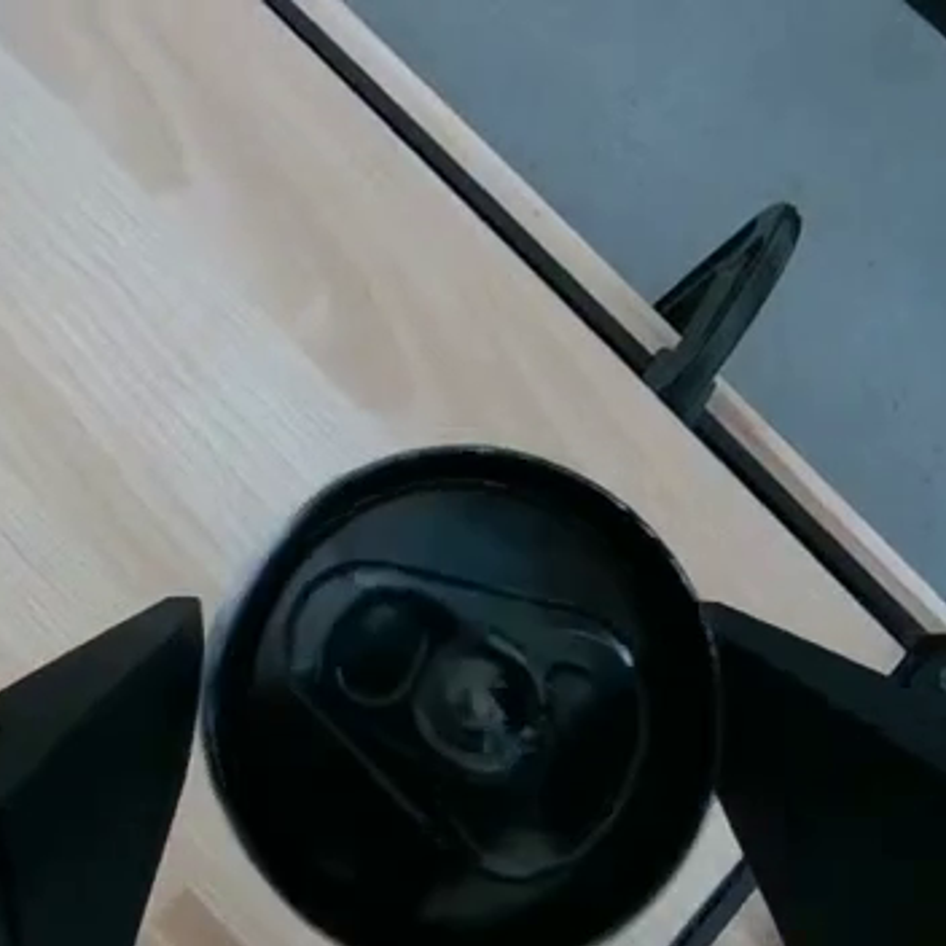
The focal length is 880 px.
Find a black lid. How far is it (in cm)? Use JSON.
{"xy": [466, 697], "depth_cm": 8.7}
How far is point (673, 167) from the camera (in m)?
0.897
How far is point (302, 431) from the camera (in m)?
0.253
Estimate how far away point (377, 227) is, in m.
0.268
